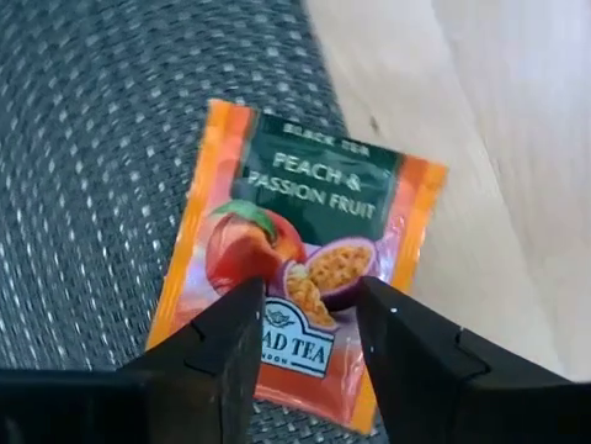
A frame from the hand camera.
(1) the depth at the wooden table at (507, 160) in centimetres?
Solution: 11.3 cm
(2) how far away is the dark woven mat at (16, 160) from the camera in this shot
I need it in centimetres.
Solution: 10.6 cm
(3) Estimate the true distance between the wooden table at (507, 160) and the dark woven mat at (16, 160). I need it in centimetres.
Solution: 13.7 cm
